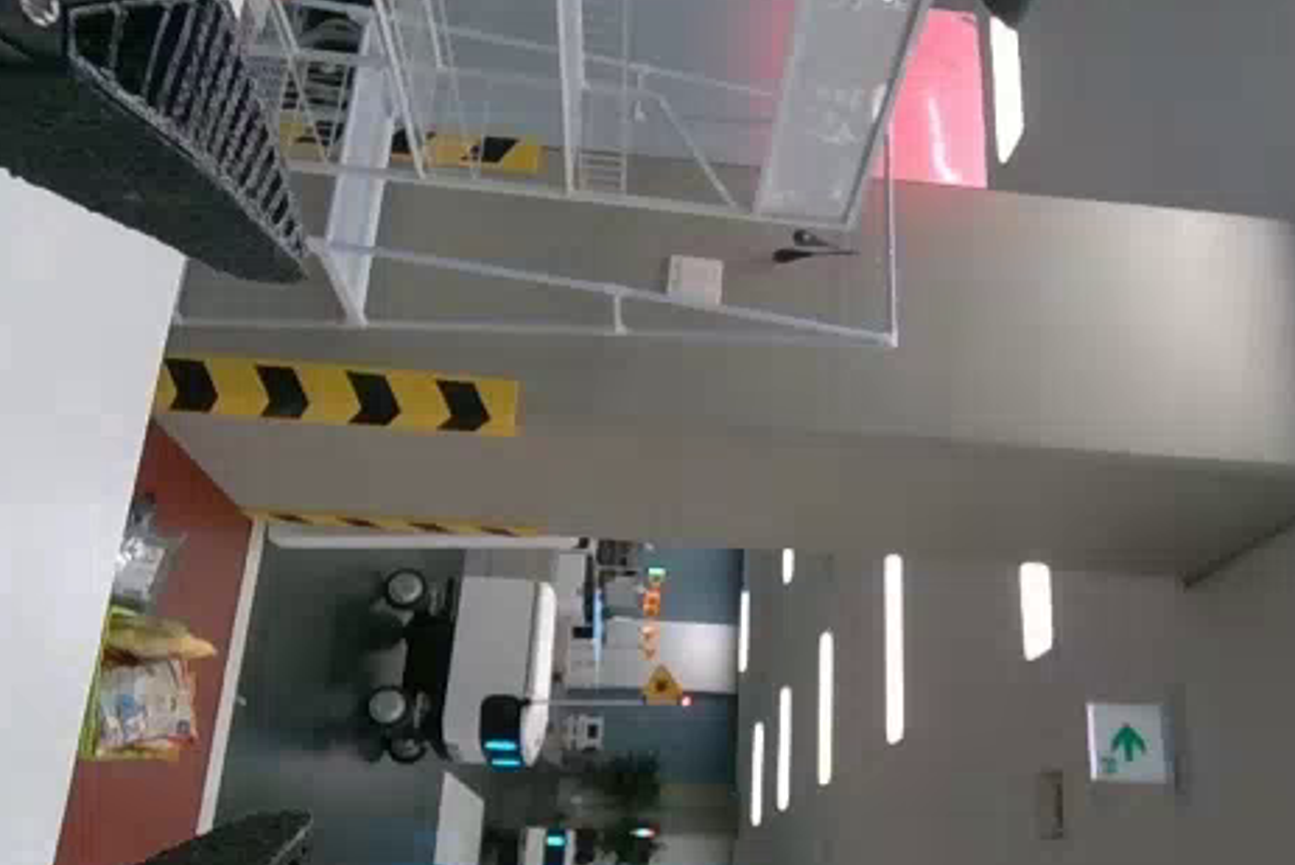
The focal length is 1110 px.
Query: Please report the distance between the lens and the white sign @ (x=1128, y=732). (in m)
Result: 3.229 metres
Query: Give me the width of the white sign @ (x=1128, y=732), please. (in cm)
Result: 23.5 centimetres
